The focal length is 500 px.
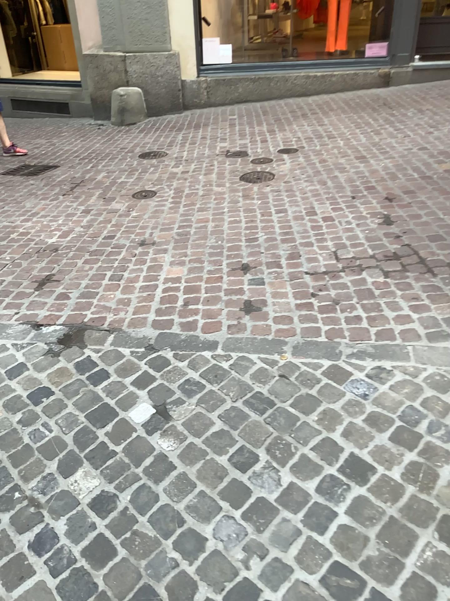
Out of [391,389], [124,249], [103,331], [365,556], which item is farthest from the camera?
[124,249]

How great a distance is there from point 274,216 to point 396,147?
1.79 meters

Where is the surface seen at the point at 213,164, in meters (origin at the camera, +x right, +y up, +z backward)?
(-0.10, 1.18, -4.52)

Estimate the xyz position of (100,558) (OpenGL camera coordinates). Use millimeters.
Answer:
(-355, -760, -1429)

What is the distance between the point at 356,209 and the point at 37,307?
2103 mm

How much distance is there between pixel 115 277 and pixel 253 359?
109cm

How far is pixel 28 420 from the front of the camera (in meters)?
1.89

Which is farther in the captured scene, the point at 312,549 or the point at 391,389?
the point at 391,389

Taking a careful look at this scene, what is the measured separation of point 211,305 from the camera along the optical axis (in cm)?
244

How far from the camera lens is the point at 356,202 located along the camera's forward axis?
11.3ft

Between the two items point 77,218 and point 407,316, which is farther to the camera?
point 77,218

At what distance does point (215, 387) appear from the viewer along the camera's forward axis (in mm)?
1937

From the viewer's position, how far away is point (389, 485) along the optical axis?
1526 mm

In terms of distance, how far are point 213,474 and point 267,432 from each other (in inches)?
9.6

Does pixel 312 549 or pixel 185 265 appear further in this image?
pixel 185 265

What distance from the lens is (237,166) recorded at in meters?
4.39

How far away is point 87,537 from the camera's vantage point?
1483 millimetres

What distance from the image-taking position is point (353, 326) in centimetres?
219

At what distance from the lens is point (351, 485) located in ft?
5.04

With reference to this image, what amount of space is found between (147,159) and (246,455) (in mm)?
3821

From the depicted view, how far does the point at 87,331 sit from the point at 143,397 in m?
0.57

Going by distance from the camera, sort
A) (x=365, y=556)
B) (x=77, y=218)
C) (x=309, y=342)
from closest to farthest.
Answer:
1. (x=365, y=556)
2. (x=309, y=342)
3. (x=77, y=218)

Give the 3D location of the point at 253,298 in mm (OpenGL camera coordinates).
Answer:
(144, -21, -2463)
